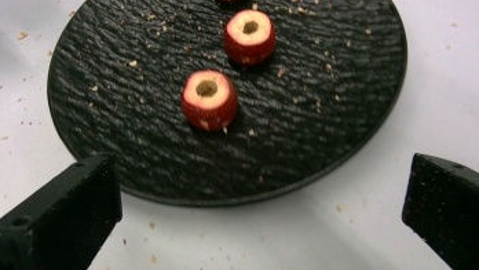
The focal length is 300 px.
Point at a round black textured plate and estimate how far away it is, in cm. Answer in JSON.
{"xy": [113, 80], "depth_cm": 18.4}
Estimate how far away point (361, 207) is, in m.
0.143
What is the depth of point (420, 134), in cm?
15.8
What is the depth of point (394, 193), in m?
0.145
